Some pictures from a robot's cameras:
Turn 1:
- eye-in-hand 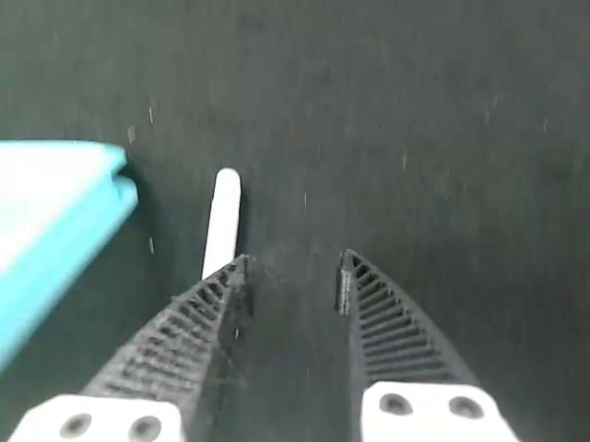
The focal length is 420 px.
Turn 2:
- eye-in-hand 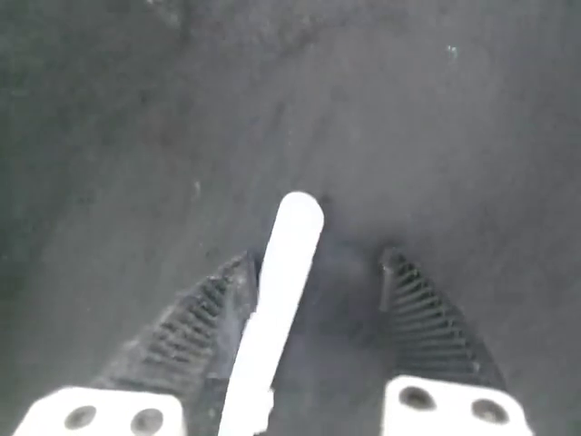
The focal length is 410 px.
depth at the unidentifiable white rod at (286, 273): 12.7 centimeters
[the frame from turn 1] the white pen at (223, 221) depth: 19.5 centimeters
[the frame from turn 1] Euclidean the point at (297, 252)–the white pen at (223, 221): 3.7 centimeters
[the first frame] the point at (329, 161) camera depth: 20.4 centimeters
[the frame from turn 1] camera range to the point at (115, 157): 20.6 centimeters
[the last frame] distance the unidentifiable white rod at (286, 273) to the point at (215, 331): 3.5 centimeters
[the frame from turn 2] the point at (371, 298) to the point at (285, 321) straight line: 2.9 centimeters
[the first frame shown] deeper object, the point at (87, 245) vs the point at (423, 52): the point at (423, 52)
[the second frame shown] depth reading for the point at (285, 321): 13.0 centimeters
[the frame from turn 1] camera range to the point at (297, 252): 19.5 centimeters
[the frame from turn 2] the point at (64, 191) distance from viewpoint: 12.2 centimeters
